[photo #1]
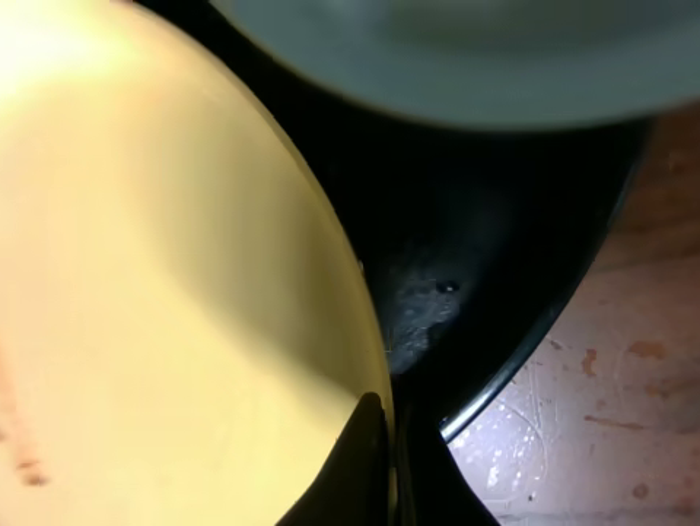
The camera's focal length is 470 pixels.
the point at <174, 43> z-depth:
0.12 m.
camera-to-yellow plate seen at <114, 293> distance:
0.14 m.
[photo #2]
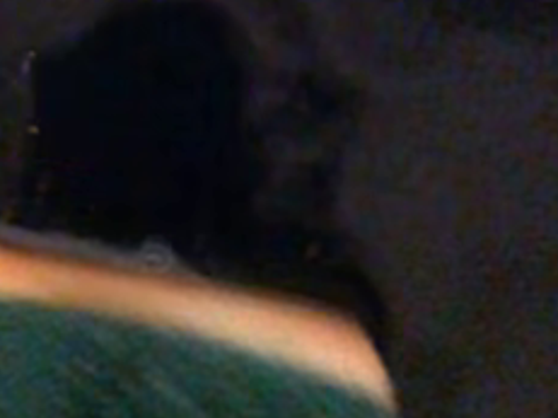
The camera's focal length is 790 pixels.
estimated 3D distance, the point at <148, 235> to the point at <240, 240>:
0.01 m.
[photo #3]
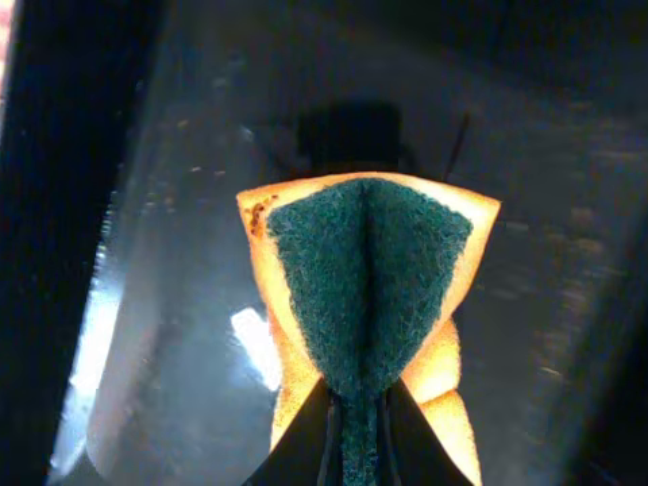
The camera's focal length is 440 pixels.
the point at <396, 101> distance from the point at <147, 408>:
0.13 m.
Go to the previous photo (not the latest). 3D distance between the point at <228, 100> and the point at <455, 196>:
0.03 m.
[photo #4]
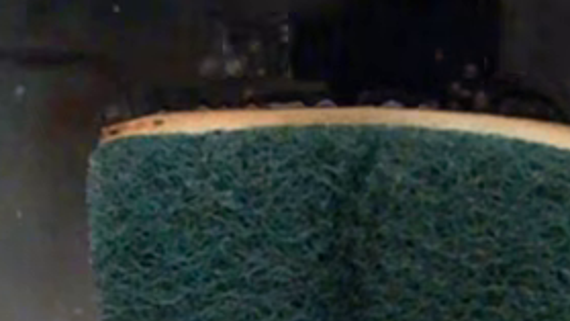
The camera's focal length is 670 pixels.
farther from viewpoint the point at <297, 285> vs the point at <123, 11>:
The point at <123, 11>.
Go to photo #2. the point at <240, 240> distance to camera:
0.10 m.
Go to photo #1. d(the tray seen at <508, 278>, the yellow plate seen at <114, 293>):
0.11 m.
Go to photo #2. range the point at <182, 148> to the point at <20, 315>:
0.03 m.
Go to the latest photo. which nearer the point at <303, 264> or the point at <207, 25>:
The point at <303, 264>.
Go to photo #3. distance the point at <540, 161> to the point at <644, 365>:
0.08 m.
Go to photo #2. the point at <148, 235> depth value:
0.09 m.
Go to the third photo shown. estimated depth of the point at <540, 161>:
0.13 m.
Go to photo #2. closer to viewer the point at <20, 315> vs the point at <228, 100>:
The point at <20, 315>.
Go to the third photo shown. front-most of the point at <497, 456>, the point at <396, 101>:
The point at <396, 101>.
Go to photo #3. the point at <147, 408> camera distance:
0.15 m.
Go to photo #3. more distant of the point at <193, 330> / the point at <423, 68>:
The point at <193, 330>.
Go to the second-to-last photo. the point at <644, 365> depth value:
0.13 m.
